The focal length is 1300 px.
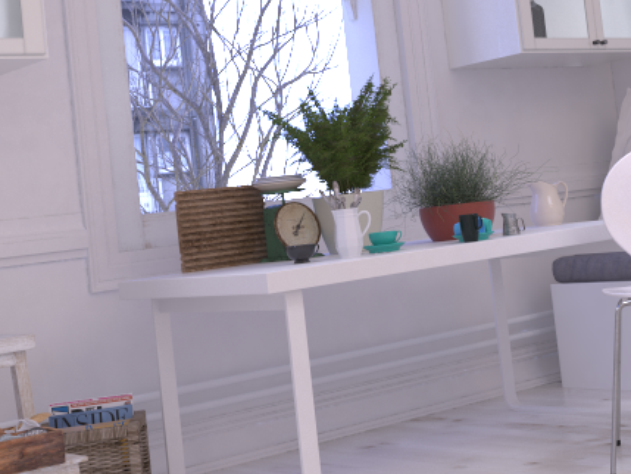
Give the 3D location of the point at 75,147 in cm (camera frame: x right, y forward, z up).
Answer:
(-71, 399, 27)

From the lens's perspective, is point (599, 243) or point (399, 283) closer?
point (599, 243)

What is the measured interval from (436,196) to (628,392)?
1.14m

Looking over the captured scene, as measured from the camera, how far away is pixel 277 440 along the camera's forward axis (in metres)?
4.32

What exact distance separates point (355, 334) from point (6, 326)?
1.25 m

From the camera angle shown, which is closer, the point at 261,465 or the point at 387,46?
the point at 261,465

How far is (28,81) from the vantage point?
391 centimetres

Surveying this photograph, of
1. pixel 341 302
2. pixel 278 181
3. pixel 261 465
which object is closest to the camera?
pixel 278 181

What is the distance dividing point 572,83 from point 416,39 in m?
0.86

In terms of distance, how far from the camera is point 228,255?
12.9ft

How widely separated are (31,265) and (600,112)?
8.49 ft

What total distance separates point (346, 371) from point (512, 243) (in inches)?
40.8

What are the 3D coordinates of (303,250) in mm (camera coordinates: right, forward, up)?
(-29, 3486, -35)

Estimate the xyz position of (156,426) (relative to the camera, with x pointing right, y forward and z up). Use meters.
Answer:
(-0.48, 4.11, -0.57)

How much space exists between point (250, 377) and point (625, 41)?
6.43 feet

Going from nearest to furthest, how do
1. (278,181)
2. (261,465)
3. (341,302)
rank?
(278,181) < (261,465) < (341,302)

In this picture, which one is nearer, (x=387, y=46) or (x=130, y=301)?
(x=130, y=301)

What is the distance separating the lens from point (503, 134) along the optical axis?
506cm

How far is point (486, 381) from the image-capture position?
490 centimetres

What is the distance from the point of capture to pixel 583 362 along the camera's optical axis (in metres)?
4.78

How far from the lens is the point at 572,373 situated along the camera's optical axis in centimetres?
483

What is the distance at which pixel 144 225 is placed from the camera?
164 inches

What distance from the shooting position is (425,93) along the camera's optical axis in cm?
482
